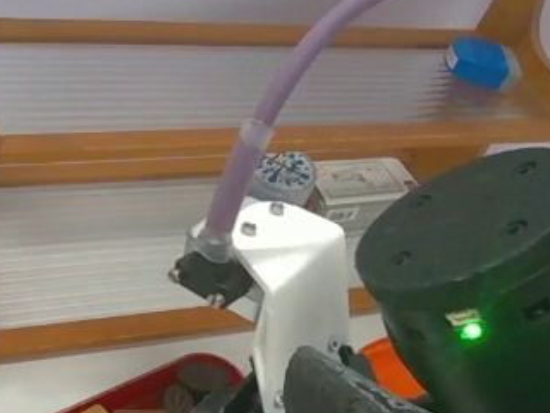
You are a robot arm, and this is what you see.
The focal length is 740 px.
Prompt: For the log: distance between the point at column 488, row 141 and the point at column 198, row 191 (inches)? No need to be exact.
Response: 9 inches

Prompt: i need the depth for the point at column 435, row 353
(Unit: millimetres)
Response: 190 millimetres

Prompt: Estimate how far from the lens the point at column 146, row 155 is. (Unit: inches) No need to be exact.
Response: 18 inches

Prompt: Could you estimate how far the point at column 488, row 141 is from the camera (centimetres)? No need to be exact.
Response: 61 centimetres

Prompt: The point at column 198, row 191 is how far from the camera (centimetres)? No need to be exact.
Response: 68 centimetres

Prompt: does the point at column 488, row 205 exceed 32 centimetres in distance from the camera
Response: no

